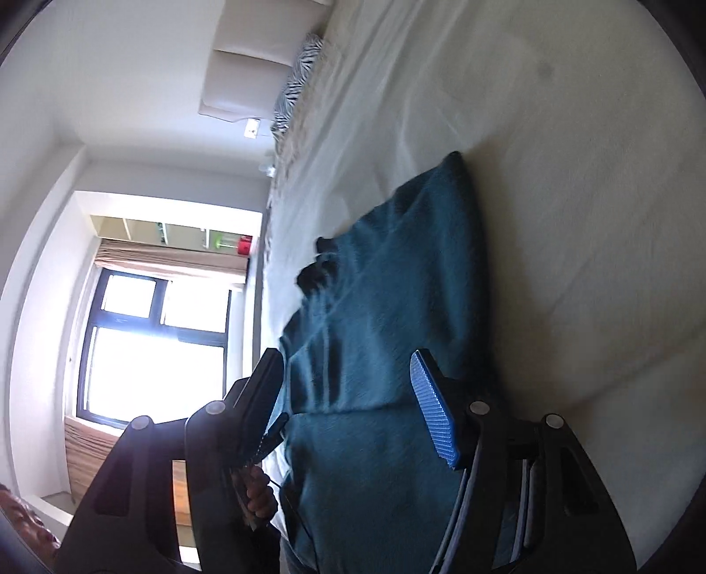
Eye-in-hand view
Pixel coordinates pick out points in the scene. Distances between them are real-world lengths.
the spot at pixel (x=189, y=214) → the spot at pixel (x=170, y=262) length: 0.66 m
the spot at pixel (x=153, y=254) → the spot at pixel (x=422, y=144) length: 3.00 m
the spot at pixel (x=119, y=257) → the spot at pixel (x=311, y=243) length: 2.96 m
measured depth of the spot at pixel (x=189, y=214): 2.05 m
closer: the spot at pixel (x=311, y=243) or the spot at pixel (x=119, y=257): the spot at pixel (x=311, y=243)
